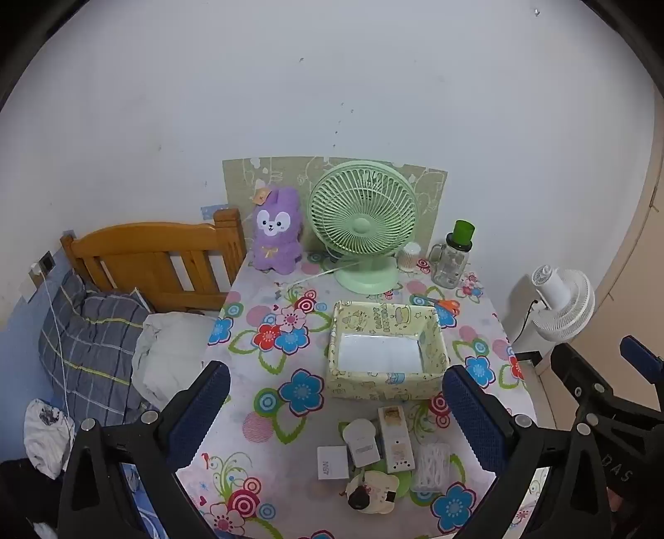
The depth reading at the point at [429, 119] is 490 millimetres.
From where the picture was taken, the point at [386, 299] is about 621 millimetres away.
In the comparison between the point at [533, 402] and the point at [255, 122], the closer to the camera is the point at [255, 122].
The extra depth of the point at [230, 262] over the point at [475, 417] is 660 millimetres.
